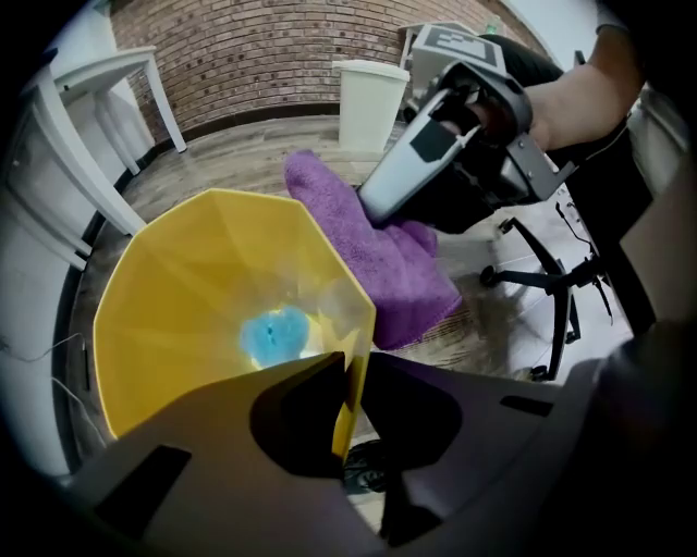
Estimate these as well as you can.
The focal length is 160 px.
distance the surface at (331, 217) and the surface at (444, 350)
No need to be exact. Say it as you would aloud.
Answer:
Forty-three centimetres.
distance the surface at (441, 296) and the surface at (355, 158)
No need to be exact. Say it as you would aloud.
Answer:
Eighty-one centimetres.
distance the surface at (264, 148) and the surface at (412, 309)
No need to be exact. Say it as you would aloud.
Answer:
One hundred centimetres.
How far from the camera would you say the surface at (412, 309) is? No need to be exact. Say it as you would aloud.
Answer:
Ten centimetres.
